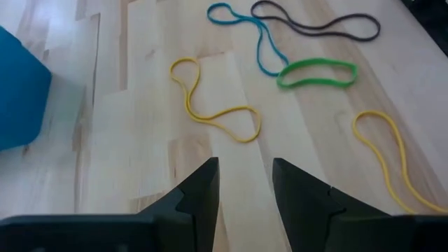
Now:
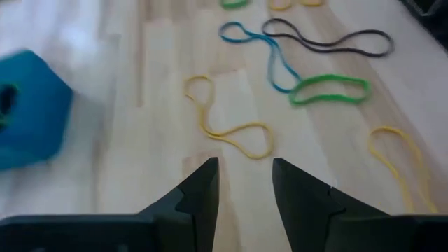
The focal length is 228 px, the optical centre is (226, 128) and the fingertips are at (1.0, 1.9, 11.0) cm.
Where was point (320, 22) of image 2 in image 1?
[310, 5]
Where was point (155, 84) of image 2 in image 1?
[140, 67]
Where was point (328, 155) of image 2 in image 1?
[315, 139]
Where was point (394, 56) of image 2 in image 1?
[382, 40]
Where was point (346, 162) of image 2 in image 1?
[332, 146]
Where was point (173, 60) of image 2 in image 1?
[158, 42]
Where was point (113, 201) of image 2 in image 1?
[96, 190]
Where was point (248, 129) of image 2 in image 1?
[235, 113]
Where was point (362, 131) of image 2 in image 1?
[349, 115]
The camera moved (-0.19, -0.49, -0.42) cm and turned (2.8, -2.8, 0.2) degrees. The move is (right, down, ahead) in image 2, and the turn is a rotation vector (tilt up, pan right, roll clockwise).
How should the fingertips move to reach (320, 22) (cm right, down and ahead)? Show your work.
Same point in image 1: (310, 5)
Lens distortion: small
Corrected for the turn = (310, 5) rotated by (-2.8, 2.8, -0.2) degrees = (320, 17)
Disparity in y = 17 - 22 = -5 px, too small to triangulate
Depth ~ 26.6 cm
Right of the camera ~ 11.1 cm
Down from the camera ~ -12.5 cm
From the fingertips = (right, down, depth) - fingertips = (11.1, -12.5, 26.6) - (1.0, 1.9, 11.0) = (10.1, -14.4, 15.6) cm
Would closing now pinch that exact spot? no
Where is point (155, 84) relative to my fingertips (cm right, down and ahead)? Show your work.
Same point in image 1: (140, 67)
Lens distortion: small
Corrected for the turn = (140, 67) rotated by (-2.8, 2.8, -0.2) degrees = (153, 80)
Disparity in y = 80 - 84 = -4 px, too small to triangulate
Depth ~ 28.6 cm
Right of the camera = (x - centre x) * depth / focal length = (155 - 226) * 28.6 / 228 = -8.9 cm
Down from the camera = (y - centre y) * depth / focal length = (84 - 128) * 28.6 / 228 = -5.5 cm
From the fingertips = (right, down, depth) - fingertips = (-8.9, -5.5, 28.6) - (1.0, 1.9, 11.0) = (-9.9, -7.4, 17.6) cm
Would closing now pinch that exact spot? no
